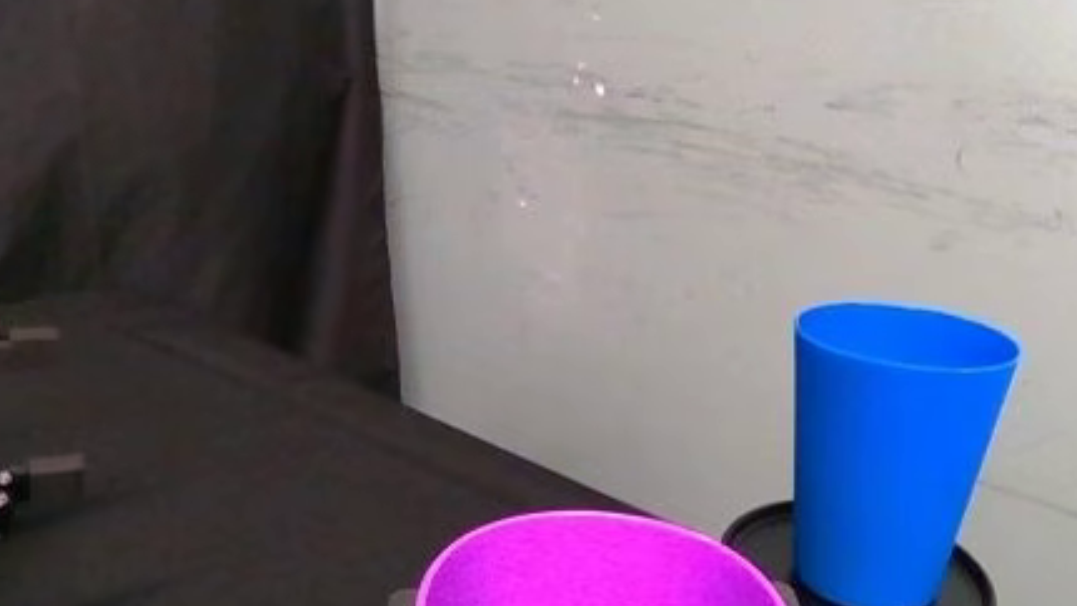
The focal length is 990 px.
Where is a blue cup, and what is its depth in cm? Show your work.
Pixel: (902, 389)
Opposite edges: (798, 449), (977, 471)
Apparent span = sqrt((977 - 798)^2 + (471 - 449)^2) = 180 px
Physical span ≈ 4.9 cm
Distance from the camera = focal length * physical span / apparent span = 990 * 4.9 / 180 = 26.9 cm
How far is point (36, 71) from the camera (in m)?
0.76
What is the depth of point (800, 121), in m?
0.71
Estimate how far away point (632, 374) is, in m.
0.88
